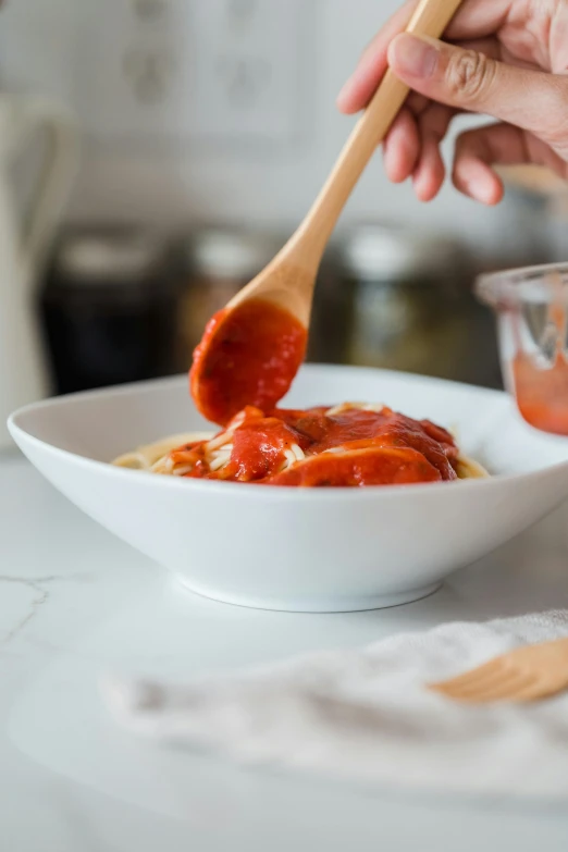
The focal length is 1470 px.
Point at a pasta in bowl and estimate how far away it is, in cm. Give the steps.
Location: (312, 448)
Edge pixels: (116, 461), (476, 461)
Apparent size = 476 - 116 = 360 px
Real size ≈ 13.3 cm
Distance from the camera = focal length · real size / apparent size = 1470 · 13.3 / 360 = 54.3 cm
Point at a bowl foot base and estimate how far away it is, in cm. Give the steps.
Location: (313, 604)
Edge pixels: (178, 584), (433, 593)
Apparent size = √((433 - 178)² + (593 - 584)²) = 255 px
Real size ≈ 9.0 cm
Distance from the camera = focal length · real size / apparent size = 1470 · 9.0 / 255 = 51.9 cm
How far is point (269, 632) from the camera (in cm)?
50.5
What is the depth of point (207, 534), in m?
0.479
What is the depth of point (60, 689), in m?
0.468
